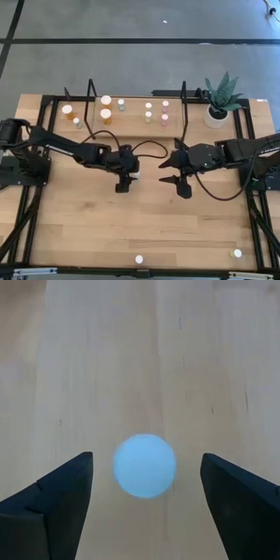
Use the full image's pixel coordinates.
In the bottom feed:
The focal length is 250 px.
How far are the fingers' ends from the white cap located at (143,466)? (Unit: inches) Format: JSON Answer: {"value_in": 0.3}
